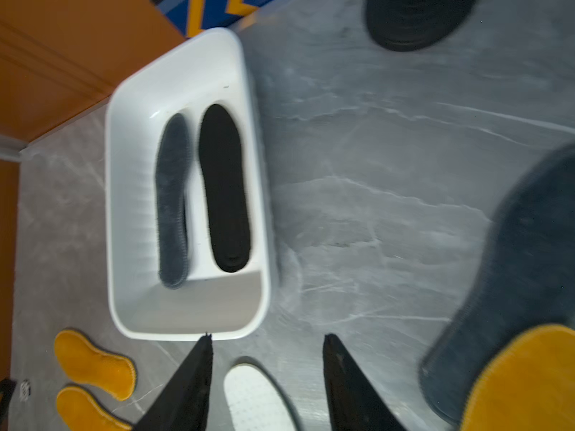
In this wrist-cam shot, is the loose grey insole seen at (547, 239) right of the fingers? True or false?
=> true
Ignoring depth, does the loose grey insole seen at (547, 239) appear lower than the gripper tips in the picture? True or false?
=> false
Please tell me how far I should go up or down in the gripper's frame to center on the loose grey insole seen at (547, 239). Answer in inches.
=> down by 1.2
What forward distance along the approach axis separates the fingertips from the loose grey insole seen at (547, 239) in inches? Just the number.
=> 4.8
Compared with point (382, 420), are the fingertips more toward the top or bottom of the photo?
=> top
